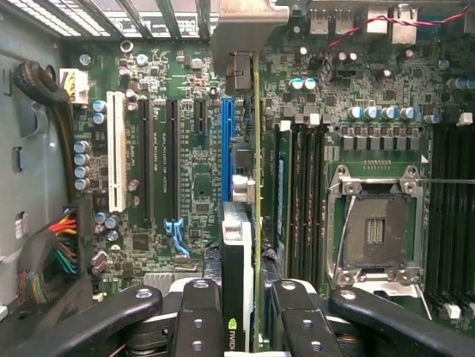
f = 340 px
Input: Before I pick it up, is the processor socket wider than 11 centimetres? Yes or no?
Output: No.
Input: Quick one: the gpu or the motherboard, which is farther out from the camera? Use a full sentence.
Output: Out of the motherboard and the gpu, the one further from the camera is the motherboard.
